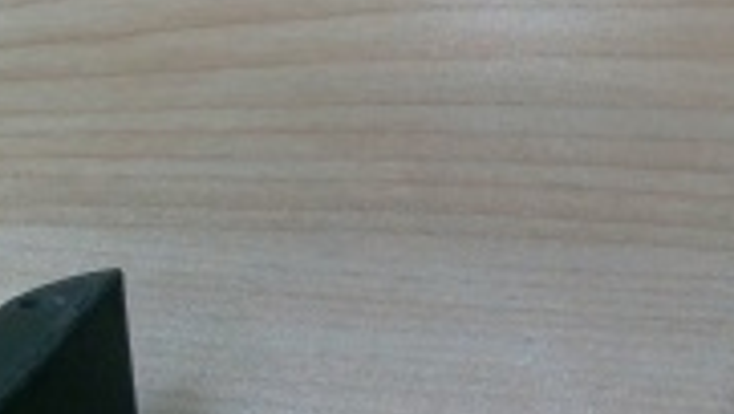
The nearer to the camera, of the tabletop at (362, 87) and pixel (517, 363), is pixel (517, 363).
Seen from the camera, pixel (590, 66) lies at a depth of 13cm.
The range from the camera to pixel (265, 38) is 14cm.
